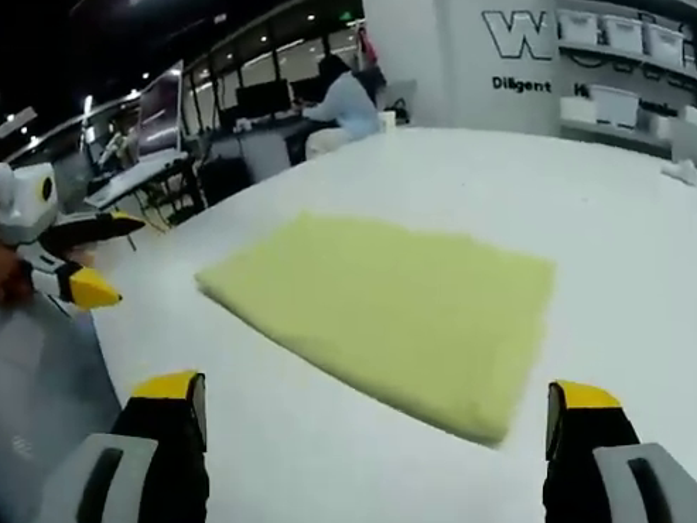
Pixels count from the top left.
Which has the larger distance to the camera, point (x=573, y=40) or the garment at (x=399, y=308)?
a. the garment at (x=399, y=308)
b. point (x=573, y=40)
b
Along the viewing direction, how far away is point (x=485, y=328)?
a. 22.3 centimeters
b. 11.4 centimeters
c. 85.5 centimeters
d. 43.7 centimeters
a
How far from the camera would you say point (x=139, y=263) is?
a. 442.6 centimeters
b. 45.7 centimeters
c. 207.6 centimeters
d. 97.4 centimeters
b
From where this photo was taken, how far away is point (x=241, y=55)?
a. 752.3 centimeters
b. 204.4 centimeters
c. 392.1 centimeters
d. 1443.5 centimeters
c
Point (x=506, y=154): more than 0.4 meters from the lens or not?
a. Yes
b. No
a
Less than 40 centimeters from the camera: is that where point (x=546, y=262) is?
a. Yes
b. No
a
